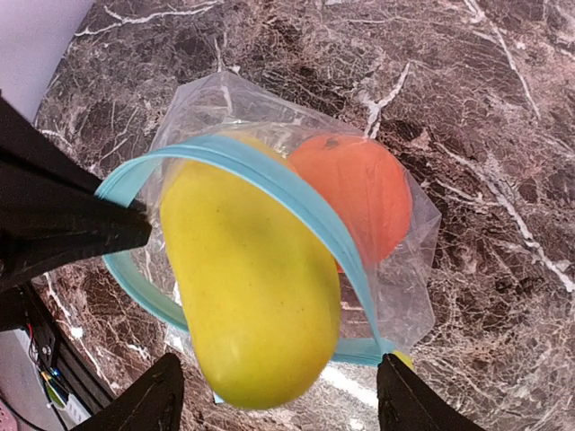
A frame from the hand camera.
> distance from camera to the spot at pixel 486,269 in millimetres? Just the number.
169
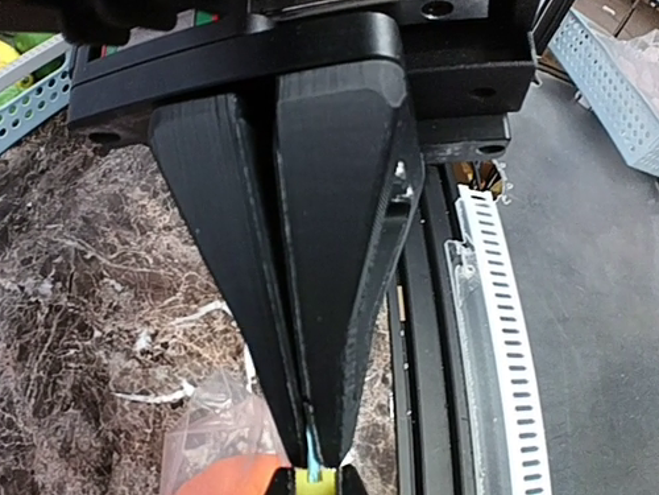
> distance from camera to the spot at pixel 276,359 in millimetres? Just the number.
82
